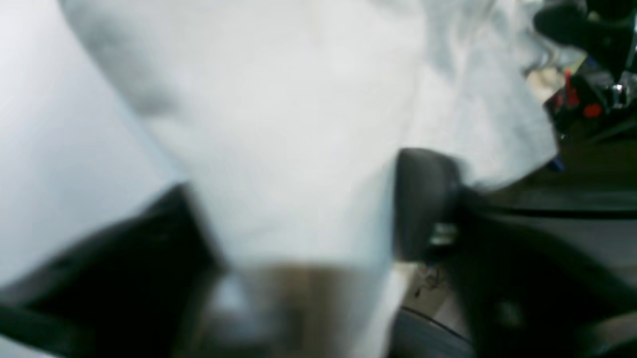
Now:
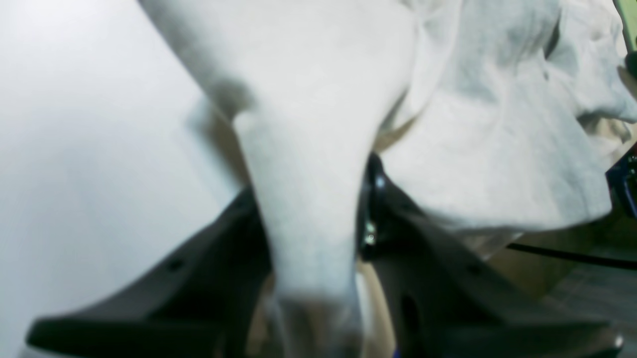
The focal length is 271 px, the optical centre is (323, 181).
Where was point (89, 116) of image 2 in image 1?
out of view
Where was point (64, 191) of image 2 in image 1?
out of view
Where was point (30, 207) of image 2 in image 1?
out of view
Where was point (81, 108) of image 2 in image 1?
out of view
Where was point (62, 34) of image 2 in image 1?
out of view
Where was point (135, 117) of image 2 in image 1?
out of view
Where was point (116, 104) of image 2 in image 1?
out of view
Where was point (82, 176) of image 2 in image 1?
out of view
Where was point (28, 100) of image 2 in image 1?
out of view
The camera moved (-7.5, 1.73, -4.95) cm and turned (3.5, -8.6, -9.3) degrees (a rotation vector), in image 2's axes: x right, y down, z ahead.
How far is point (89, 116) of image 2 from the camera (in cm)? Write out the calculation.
Match in image 1: out of view, so can't triangulate
Depth ≈ 9.1 cm
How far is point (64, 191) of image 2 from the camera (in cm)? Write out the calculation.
Match in image 1: out of view, so can't triangulate
Depth ≈ 8.8 cm
